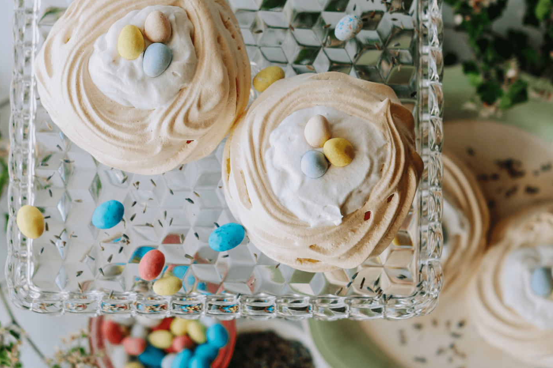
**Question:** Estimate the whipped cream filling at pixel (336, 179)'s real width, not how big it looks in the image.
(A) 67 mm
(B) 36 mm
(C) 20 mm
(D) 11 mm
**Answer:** (A)

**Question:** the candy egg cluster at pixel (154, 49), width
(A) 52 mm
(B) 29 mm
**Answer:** (B)

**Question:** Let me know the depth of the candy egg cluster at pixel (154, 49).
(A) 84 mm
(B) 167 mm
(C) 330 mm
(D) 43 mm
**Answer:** (C)

